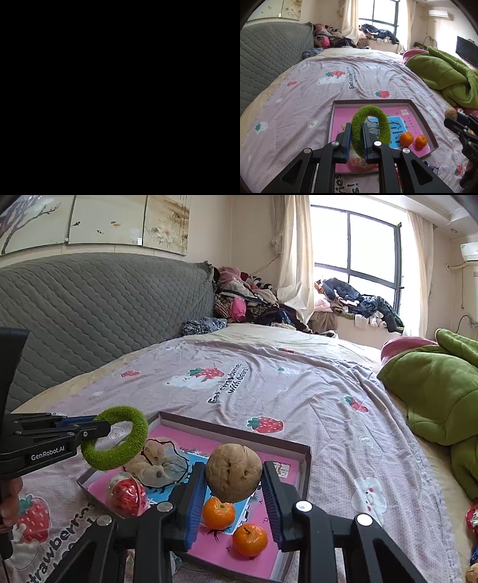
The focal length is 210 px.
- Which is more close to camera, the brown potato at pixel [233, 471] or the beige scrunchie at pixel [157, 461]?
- The brown potato.
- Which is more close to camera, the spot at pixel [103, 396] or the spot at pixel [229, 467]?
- The spot at pixel [229, 467].
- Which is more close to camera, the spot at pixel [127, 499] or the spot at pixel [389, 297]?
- The spot at pixel [127, 499].
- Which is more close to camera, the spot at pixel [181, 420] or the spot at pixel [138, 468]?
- The spot at pixel [138, 468].
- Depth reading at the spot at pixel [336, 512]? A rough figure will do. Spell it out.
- Two hundred twenty-one millimetres.
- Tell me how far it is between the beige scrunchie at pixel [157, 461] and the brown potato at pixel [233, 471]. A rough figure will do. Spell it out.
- Two hundred fourteen millimetres.
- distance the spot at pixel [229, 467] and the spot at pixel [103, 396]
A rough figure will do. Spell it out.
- Five hundred forty-nine millimetres.
